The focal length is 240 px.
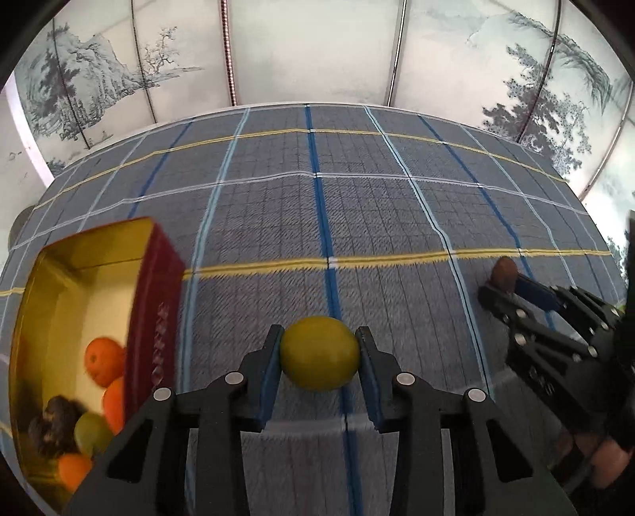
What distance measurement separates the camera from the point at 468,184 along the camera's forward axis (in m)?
0.248

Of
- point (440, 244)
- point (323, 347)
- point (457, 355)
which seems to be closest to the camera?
point (323, 347)

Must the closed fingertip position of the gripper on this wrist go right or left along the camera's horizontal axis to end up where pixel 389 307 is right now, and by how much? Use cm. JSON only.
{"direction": "right", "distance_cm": 4.9}

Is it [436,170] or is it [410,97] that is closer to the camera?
[436,170]

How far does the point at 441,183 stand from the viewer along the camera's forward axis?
24.3 centimetres

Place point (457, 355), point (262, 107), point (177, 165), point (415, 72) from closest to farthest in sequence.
point (457, 355) → point (177, 165) → point (262, 107) → point (415, 72)

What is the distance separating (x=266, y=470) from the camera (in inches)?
3.92

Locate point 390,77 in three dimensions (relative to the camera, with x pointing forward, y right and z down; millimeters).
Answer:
(552, 221, -580)

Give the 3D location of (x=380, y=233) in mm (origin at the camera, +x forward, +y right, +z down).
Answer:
(195, 52, -28)

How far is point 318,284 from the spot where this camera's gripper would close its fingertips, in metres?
0.044

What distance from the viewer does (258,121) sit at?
0.315 m

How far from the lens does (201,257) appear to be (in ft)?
0.581

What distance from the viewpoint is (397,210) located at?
8.34 inches

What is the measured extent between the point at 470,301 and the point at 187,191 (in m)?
0.284

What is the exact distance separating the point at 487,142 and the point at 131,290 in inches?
23.10

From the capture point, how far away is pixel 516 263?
0.185 meters

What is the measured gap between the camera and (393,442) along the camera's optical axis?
111 millimetres

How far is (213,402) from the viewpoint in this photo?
0.200 ft

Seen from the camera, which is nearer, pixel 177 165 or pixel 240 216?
pixel 240 216

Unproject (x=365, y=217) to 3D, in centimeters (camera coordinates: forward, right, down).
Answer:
(20.6, 4.1, -4.4)

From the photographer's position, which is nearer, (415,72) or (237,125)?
(237,125)

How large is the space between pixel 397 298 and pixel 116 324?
21.8cm

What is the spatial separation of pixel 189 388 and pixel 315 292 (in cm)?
10.7

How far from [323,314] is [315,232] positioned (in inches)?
2.75

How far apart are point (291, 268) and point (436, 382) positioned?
12.7 cm

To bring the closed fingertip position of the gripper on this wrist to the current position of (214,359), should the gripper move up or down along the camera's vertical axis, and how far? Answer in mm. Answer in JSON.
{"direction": "down", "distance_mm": 22}

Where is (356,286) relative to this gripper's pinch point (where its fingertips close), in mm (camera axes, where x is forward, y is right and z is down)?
(37, 27, -22)
